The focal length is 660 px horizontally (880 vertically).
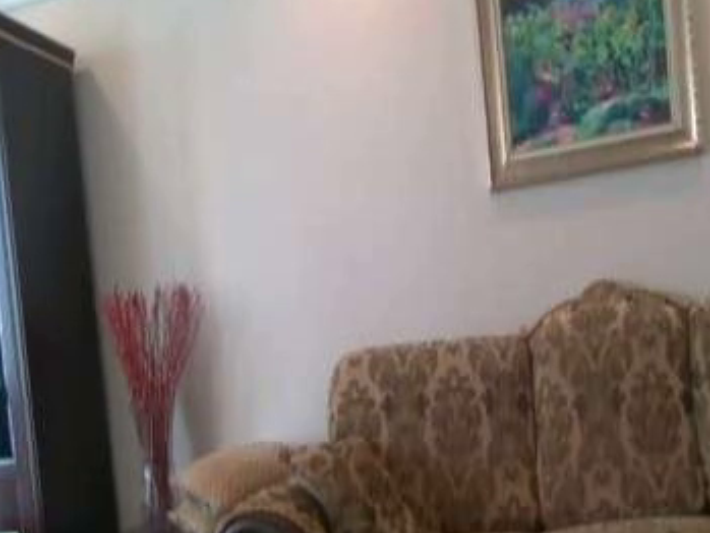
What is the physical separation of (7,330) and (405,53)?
1.69 meters

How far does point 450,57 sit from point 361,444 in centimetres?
116.2

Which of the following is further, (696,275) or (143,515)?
(143,515)

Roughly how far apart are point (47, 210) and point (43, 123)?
0.27 metres

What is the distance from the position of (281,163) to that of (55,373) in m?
1.09

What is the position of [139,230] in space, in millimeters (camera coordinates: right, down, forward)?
(-887, -102, 2997)

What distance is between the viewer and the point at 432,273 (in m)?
2.55

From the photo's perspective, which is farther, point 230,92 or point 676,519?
point 230,92

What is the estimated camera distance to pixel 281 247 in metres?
2.77

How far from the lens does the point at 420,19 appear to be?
261.7cm

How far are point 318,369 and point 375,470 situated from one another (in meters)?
0.69

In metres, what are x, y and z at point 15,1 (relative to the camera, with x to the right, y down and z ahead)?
(-1.451, -0.852, 3.254)

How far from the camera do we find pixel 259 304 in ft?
9.14

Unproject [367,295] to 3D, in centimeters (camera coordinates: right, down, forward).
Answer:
(6.0, 9.0, 263.1)

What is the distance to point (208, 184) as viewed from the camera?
2894mm

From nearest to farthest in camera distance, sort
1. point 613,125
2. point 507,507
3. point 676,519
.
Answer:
point 676,519
point 507,507
point 613,125

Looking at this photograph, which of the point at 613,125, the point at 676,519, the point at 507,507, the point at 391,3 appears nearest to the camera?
the point at 676,519

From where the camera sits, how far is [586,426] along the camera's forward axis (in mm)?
2016

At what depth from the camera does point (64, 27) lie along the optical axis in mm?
3175

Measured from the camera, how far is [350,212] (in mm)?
2675

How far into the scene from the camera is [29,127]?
285.8 centimetres

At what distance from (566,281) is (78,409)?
2.02 m
